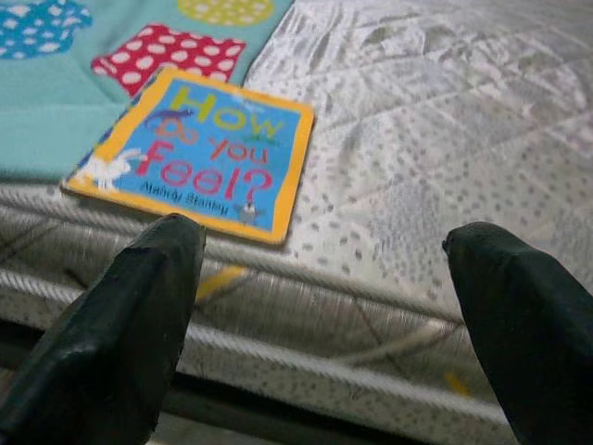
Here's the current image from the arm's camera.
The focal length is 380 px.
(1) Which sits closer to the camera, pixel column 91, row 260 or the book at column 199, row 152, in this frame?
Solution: It looks like pixel column 91, row 260 is nearer.
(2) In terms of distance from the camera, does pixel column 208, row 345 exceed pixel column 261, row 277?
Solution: yes
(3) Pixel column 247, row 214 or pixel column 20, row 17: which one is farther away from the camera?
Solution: Pixel column 20, row 17 lies farther out.
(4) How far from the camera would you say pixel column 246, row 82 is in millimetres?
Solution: It's about 424 millimetres away.
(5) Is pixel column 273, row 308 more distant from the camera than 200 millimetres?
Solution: yes
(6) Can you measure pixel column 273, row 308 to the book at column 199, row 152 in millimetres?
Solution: My estimate is 149 millimetres.
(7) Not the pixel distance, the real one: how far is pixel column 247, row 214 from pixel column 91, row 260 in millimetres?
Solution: I get 122 millimetres.
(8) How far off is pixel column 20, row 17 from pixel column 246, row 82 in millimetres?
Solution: Roughly 268 millimetres.
